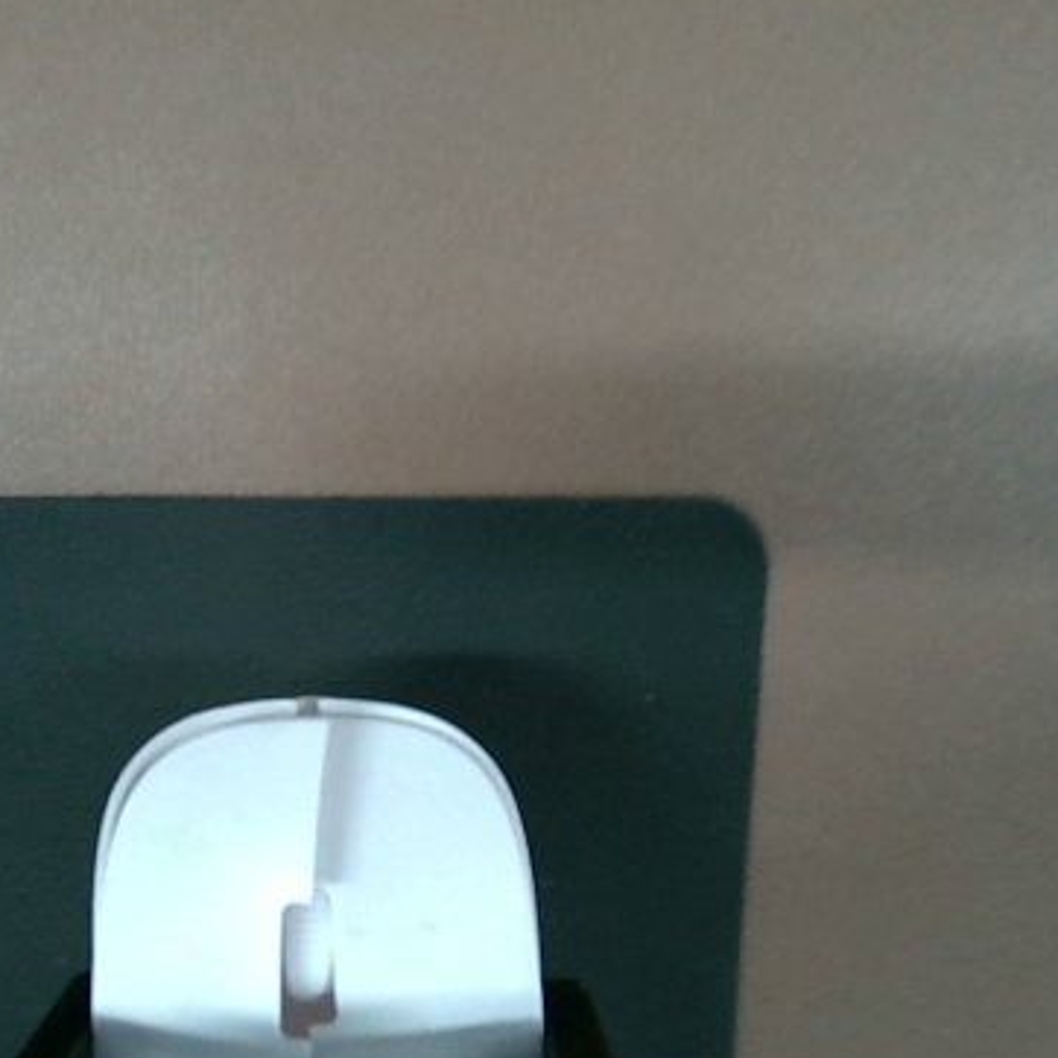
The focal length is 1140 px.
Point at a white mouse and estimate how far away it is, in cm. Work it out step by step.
Position in the image: (320, 1009)
Opposite edges: (94, 1015), (539, 1015)
Size in pixels = 539 − 94 = 445 px
Real size ≈ 5.5 cm
Distance = focal length × real size / size in pixels = 1140 × 5.5 / 445 = 14.1 cm
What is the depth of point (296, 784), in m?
0.139
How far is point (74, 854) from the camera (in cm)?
20.0
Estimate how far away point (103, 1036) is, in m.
0.138
